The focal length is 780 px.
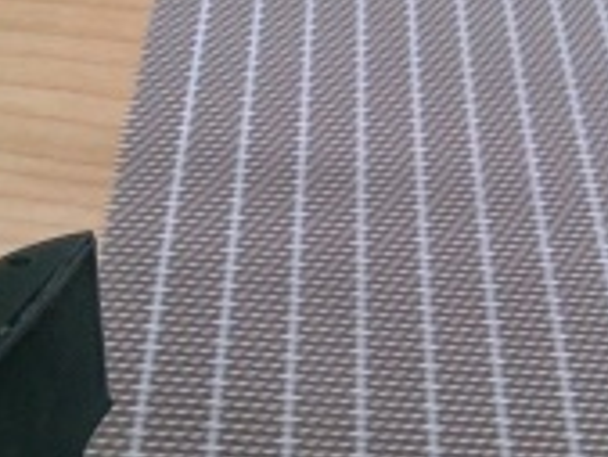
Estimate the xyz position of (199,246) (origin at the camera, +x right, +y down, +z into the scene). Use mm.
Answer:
(-20, 4, 153)

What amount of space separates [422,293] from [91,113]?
0.080 meters

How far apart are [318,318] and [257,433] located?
2.5cm

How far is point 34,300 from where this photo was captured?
80mm

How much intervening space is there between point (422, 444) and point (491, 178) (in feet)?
0.203

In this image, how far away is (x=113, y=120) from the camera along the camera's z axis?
0.553 feet

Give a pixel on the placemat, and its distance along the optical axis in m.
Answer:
(429, 163), 0.169 m

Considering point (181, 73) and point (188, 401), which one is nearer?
point (188, 401)

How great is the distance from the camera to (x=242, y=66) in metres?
0.180

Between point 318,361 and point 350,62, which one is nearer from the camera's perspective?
point 318,361

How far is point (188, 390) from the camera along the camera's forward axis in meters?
0.137

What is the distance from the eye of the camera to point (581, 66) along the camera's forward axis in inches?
7.45

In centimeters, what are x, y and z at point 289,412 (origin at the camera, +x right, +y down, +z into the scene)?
(-0.2, 3.2, 13.6)

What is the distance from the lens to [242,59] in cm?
18.1

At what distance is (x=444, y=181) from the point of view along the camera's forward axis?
16.7cm

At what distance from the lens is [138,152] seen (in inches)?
6.47

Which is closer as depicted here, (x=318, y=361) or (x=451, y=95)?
(x=318, y=361)

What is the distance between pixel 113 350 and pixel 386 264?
5.4 cm
